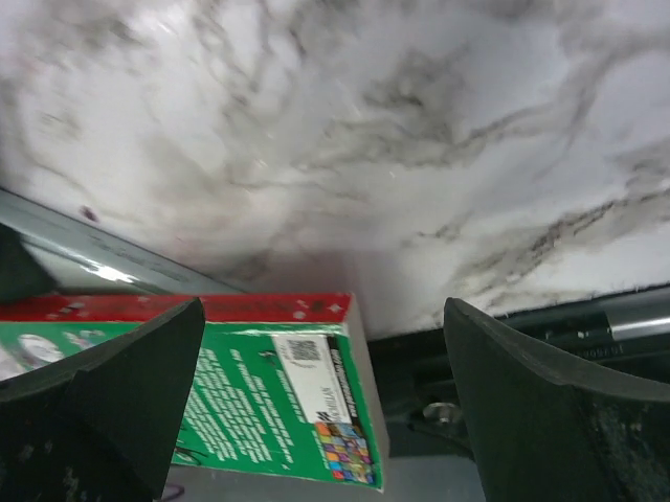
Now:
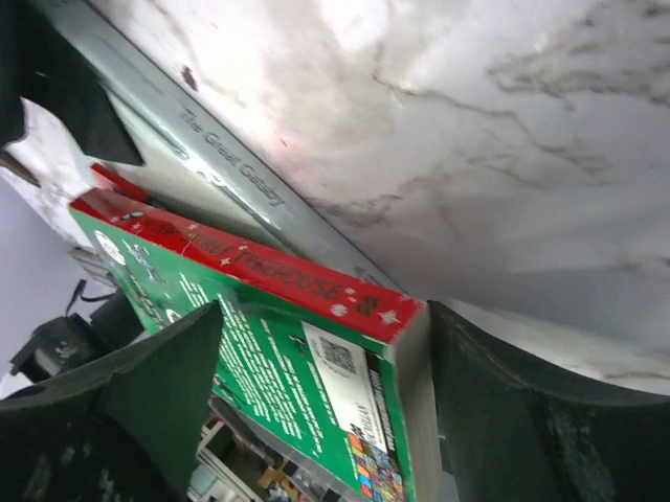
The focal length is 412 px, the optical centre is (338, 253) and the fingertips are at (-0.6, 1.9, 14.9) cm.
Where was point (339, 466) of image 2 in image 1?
[310, 465]
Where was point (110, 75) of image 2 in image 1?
[18, 228]
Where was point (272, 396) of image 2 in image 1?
[239, 428]
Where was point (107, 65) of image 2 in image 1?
[13, 221]
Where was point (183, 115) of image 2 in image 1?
[90, 241]
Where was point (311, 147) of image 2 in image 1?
[201, 237]
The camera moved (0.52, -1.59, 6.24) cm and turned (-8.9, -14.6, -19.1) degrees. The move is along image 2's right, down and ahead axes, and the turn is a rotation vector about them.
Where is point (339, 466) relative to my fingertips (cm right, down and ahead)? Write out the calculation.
In image 1: (310, 465)
Lens distortion: small
Without the rotation = (310, 465) rotated by (8.9, 14.6, 19.1) degrees = (359, 387)
Parallax in y = 387 - 466 = -79 px
Pixels from centre = 387 - 253 = 134 px
Depth = (focal length · move down - pixels from centre · move ahead) / parallax = (412 · (-1.59) - 134 · 6.24) / (-79) = (-655.08 - 836.16) / (-79) = -1491.24 / (-79) = 18.9 cm
Right of the camera = (x - centre x) · depth / focal length = (339 - 338) · 18.9 / 412 = 0.0 cm
Down from the camera = (y - centre y) · depth / focal length = (466 - 253) · 18.9 / 412 = 9.8 cm
From the fingertips = (right, down, depth) - fingertips = (0.0, 9.8, 18.9) - (-0.6, 1.9, 14.9) = (0.6, 7.9, 4.0) cm
Would closing now pinch that exact spot? no
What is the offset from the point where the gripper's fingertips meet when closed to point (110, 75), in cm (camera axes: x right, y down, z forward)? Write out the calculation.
In image 1: (18, 228)
Lens distortion: small
Without the rotation = (18, 228) rotated by (8.9, 14.6, 19.1) degrees = (183, 94)
Parallax in x = 183 - 110 = 73 px
Pixels from centre = 183 - 338 = -155 px
Depth = (focal length · move right - pixels from centre · move ahead) / parallax = (412 · 0.52 - (-155) · 6.24) / 73 = (214.24 - (-967.2)) / 73 = 1181.44 / 73 = 16.2 cm
Right of the camera ≈ -9.1 cm
Down from the camera ≈ -7.1 cm
From the fingertips = (right, down, depth) - fingertips = (-9.1, -7.1, 16.2) - (-0.6, 1.9, 14.9) = (-8.5, -9.0, 1.3) cm
Would closing now pinch that exact spot? no
